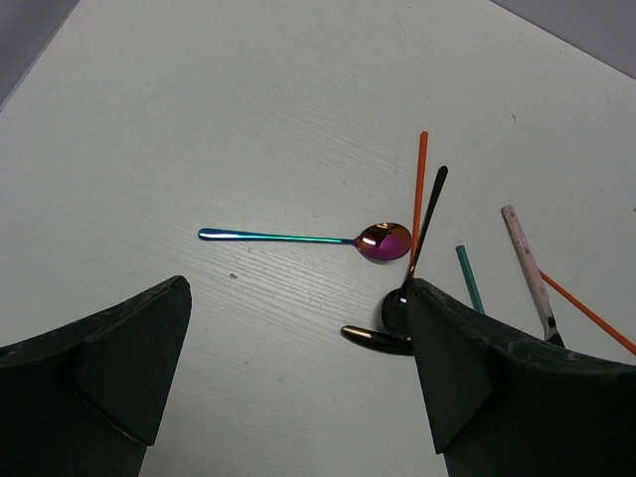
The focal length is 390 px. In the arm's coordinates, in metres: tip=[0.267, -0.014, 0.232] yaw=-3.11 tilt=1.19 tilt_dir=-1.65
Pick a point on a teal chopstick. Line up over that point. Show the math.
Teal chopstick: pixel (462, 255)
Where the gripper would land: (238, 328)
Offset right in the picture ~ 0.237 m
Offset up in the picture ~ 0.083 m
Picture right, in the arm's axes = (cos(yaw), sin(yaw)) = (cos(-3.11), sin(-3.11)) = (-1.000, -0.032)
Picture up, in the arm's axes = (-sin(yaw), cos(yaw)) = (0.032, -1.000)
Move = offset right * picture right + offset up * picture up = 0.237 * (-1.000, -0.032) + 0.083 * (0.032, -1.000) = (-0.234, -0.091) m
Target = tip + move = (0.267, -0.014) + (-0.234, -0.091) = (0.033, -0.105) m
Length of the move = sqrt((-0.234)**2 + (-0.091)**2) = 0.251 m
Lined up before moving (within 0.02 m)? 0.251 >= 0.02, so no
